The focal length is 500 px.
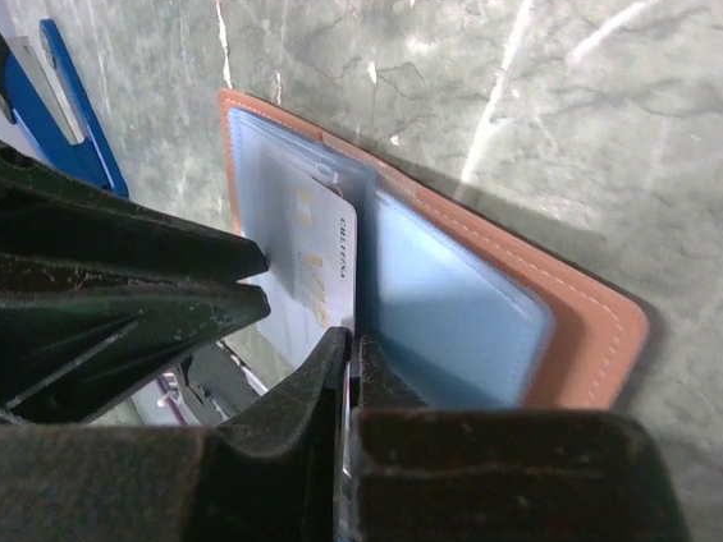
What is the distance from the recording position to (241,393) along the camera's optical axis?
1.021 ft

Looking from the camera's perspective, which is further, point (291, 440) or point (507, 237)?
point (507, 237)

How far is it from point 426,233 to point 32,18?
489 mm

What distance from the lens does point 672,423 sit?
9.3 cm

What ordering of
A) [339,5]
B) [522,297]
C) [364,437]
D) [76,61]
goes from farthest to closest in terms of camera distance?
[76,61], [339,5], [522,297], [364,437]

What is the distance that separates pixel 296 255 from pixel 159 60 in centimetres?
13.9

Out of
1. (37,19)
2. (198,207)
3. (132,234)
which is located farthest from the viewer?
(37,19)

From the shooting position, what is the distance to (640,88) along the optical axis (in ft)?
0.26

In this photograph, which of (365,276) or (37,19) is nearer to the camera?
(365,276)

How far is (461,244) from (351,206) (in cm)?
3.4

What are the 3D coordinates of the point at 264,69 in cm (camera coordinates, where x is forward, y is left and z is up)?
(16.8, 3.2, 6.7)

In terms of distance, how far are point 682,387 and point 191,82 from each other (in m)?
0.21

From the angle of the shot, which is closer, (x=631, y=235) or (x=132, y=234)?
(x=631, y=235)

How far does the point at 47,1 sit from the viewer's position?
37.9 centimetres

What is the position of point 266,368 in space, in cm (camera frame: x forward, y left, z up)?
(26.3, 4.9, -5.1)

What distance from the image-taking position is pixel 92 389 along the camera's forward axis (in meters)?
0.16

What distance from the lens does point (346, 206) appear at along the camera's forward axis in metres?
0.14

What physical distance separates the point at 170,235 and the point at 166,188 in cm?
14.0

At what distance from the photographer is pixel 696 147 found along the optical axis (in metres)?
0.07

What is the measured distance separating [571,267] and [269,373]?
0.638 feet

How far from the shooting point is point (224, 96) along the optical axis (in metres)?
0.20

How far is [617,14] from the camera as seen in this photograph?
78mm

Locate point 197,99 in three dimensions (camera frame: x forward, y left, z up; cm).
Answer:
(21.9, 7.1, 7.4)
